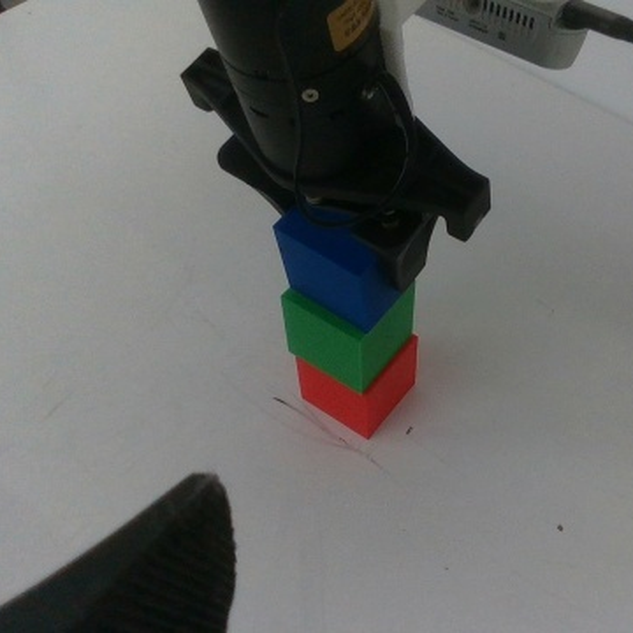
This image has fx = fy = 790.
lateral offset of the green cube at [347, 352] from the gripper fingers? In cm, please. left 5.3 centimeters
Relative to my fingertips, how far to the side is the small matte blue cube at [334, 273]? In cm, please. left 5.3 centimeters
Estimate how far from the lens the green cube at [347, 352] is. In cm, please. about 41.1 centimeters
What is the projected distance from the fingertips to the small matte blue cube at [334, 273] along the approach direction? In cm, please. about 24.6 centimeters
